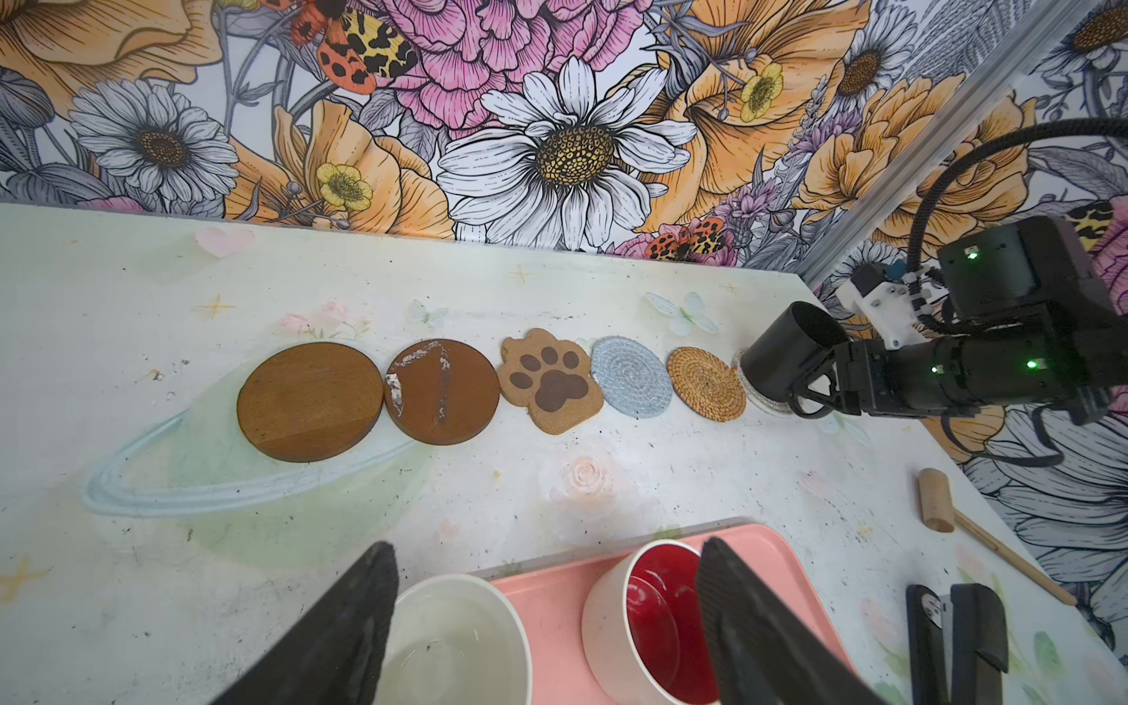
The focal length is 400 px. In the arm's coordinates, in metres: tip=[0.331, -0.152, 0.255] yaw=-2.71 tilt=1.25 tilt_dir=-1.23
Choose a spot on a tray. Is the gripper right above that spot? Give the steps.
Tray: at (546, 593)
Spot straight below the gripper: (445, 683)
Error right in the image ≈ 0.069 m
Error up in the image ≈ 0.052 m
Image right, in the arm's axes = (cos(yaw), sin(yaw)) = (cos(-2.71), sin(-2.71)) = (-0.908, -0.418)
Image up, in the arm's axes = (-sin(yaw), cos(yaw)) = (0.418, -0.908)
Move = error right · image right + error up · image up = 0.069 · (-0.908, -0.418) + 0.052 · (0.418, -0.908) = (-0.041, -0.076) m
New position = tip + move = (0.331, -0.152) + (-0.041, -0.076) = (0.290, -0.228) m
Length of the move = √((-0.041)² + (-0.076)²) = 0.086 m
Lined up (within 0.02 m)? 0.086 ≥ 0.02, so no
